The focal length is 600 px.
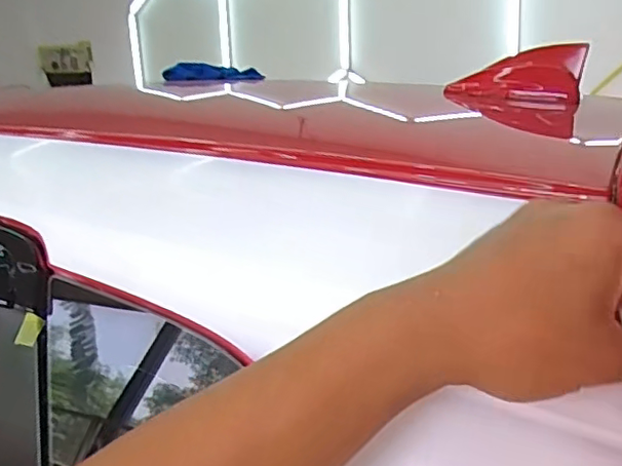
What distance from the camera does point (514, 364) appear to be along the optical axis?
239 mm

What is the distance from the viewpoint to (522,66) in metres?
0.806

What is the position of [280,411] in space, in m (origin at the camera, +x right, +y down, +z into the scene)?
(-0.012, 0.070, 0.234)

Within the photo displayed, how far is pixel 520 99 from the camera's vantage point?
81.6 cm

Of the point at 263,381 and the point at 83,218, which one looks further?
the point at 83,218

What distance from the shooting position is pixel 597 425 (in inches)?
11.73

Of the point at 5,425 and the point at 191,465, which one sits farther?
the point at 5,425

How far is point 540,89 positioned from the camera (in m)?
0.800

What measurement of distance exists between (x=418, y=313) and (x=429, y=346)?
1.4 cm

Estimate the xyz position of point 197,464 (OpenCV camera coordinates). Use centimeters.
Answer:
(-4.3, 8.7, 22.4)

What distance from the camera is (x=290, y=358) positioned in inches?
9.94

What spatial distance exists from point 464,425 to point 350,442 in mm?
103

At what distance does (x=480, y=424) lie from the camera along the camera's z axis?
31.8cm

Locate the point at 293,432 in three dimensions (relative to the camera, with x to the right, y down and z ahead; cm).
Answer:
(-0.7, 7.7, 23.2)

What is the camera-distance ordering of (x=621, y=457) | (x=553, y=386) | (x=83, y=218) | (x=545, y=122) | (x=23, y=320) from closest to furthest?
(x=553, y=386) < (x=621, y=457) < (x=23, y=320) < (x=83, y=218) < (x=545, y=122)

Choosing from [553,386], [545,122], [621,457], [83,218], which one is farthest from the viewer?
[545,122]

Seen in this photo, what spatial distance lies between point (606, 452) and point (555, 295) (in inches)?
4.43

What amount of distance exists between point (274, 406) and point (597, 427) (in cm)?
17.2

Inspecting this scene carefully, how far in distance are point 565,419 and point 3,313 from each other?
0.383 metres

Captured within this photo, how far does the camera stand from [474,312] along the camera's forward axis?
240mm

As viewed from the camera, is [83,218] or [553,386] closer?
[553,386]

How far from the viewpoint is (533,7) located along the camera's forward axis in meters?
2.645

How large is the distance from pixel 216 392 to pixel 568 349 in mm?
144
